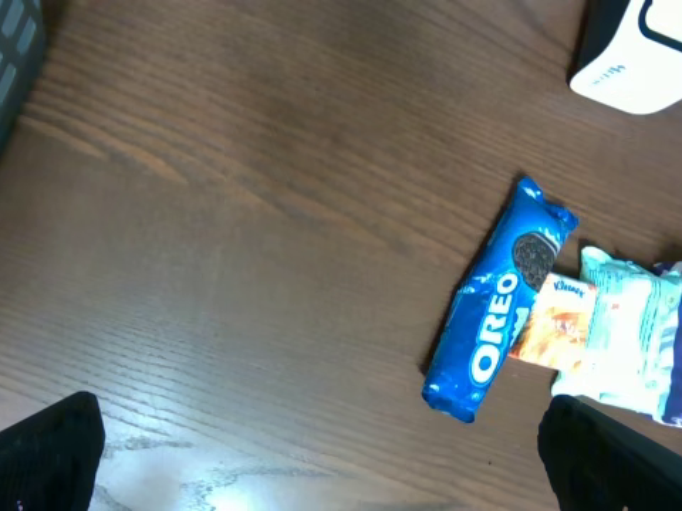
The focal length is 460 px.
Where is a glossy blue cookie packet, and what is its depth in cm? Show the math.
Pixel: (493, 300)
Endpoints: (436, 409), (546, 202)
Size in the image = √((546 - 436)² + (409 - 202)²) = 234 px
Real size ≈ 18.5 cm
Depth = focal length × real size / size in the image = 460 × 18.5 / 234 = 36.4 cm
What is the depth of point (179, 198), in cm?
34.5
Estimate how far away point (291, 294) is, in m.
0.356
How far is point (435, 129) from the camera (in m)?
0.376
